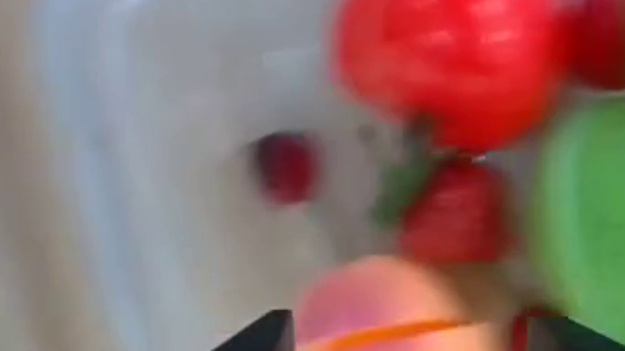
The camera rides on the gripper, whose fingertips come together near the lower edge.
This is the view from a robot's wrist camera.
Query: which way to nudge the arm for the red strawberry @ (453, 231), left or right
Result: Right
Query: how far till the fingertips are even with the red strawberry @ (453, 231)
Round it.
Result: About 5 centimetres
